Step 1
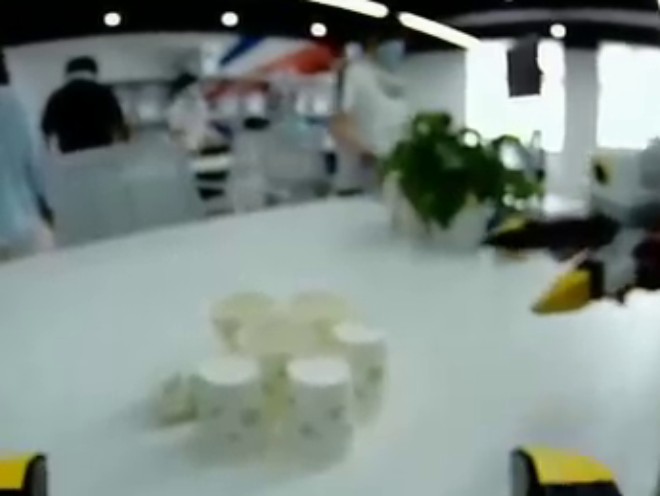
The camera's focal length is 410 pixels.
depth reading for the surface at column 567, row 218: 0.35 m.
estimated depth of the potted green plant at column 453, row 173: 0.81 m.
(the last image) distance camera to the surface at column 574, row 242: 0.34 m.
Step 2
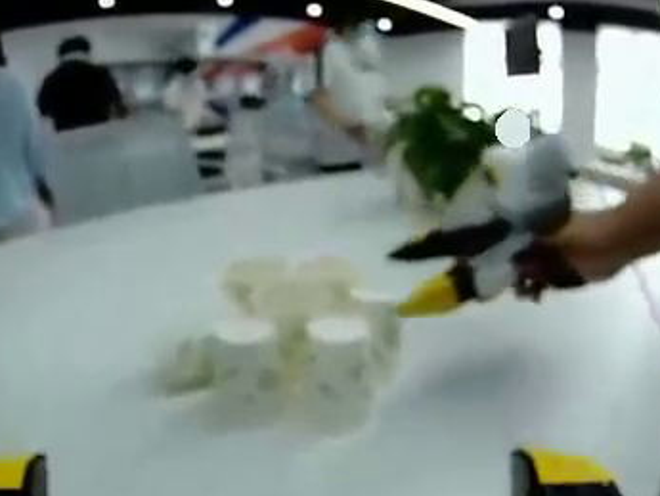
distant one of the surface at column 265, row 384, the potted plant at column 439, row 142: The potted plant at column 439, row 142.
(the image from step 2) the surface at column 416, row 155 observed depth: 0.91 m.
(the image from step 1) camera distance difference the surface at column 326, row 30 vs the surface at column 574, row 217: 5.39 m.
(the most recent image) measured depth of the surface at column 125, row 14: 3.97 m.
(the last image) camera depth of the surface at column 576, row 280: 0.34 m.
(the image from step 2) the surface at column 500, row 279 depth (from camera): 0.31 m.
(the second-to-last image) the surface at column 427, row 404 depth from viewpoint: 0.39 m.
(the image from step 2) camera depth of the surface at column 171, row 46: 4.49 m.
